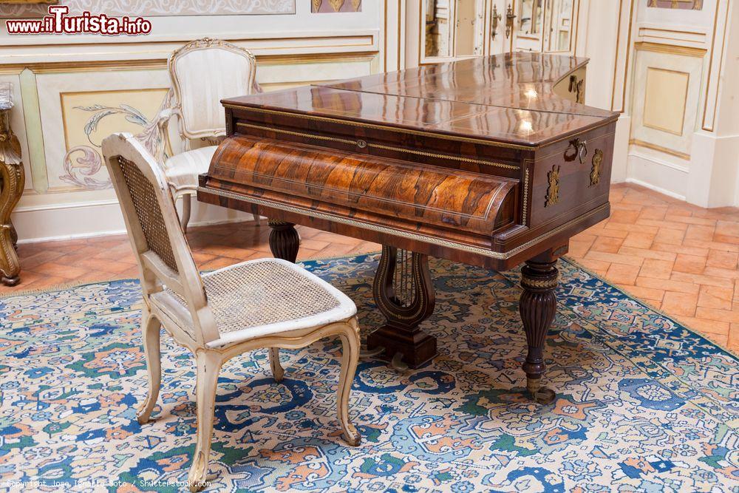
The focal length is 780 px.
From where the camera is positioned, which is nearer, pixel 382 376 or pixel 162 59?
pixel 382 376

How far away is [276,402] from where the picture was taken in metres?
2.85

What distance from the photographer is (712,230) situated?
15.9 ft

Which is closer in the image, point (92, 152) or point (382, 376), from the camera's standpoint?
point (382, 376)

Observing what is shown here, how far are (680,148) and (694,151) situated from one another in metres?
0.21

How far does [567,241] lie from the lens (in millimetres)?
2695

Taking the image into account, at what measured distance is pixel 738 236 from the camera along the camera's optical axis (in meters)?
4.75

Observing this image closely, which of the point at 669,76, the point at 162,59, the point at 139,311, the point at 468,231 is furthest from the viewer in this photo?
the point at 669,76

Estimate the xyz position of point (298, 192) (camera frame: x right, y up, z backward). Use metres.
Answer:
(-0.25, 0.19, -2.76)

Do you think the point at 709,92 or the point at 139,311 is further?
the point at 709,92

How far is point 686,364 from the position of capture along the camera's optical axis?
314 cm

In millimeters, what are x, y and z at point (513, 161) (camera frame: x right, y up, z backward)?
(432, 255, -2352)

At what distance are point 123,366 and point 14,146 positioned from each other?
60.0 inches

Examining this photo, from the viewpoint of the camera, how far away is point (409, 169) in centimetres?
254

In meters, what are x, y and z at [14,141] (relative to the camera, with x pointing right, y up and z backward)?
(-1.80, 0.53, -3.97)

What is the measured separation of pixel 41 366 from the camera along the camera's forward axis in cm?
313

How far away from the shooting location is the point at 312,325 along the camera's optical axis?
91.2 inches

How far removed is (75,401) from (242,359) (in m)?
0.66

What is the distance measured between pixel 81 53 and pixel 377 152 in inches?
102

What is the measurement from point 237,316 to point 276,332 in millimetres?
169

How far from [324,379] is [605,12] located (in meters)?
4.00

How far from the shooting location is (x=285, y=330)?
89.9 inches

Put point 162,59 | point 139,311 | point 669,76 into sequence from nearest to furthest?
point 139,311
point 162,59
point 669,76
